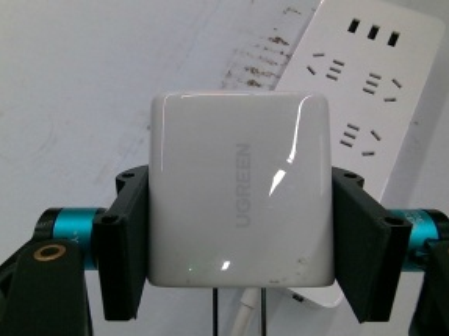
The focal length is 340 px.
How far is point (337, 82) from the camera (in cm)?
22.3
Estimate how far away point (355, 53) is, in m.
0.229
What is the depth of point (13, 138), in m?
0.263
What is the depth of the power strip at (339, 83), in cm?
21.4
